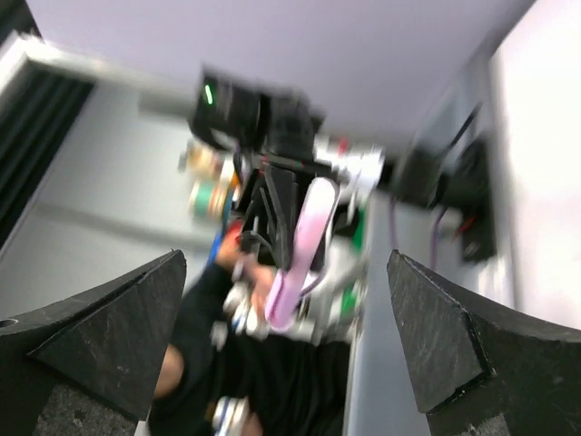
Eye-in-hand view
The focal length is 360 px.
[INFO] claw tip to the pink pen near (320, 204) distance: 8.3 centimetres.
